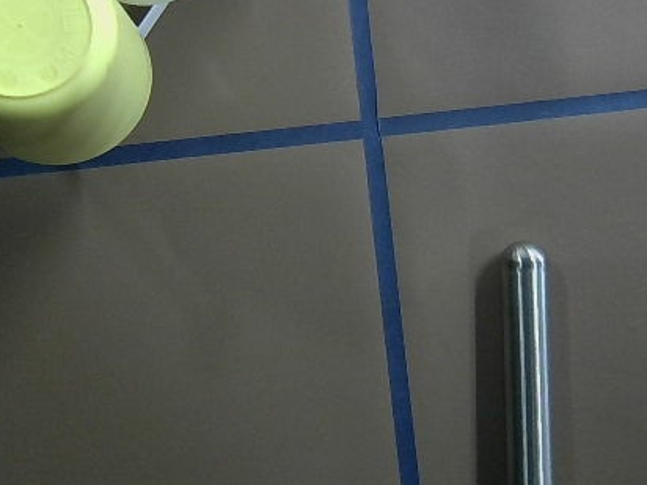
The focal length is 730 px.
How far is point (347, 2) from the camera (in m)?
0.384
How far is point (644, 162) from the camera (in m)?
0.386
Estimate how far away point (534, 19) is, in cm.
38.6
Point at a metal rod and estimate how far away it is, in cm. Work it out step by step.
Position in the image: (526, 306)
Edge pixels: (507, 381), (548, 380)
Apparent size = sqrt((548 - 507)^2 + (381 - 380)^2) = 41 px
Physical size: about 2.0 cm
Distance from the camera = focal length * physical size / apparent size = 730 * 2.0 / 41 = 35.6 cm
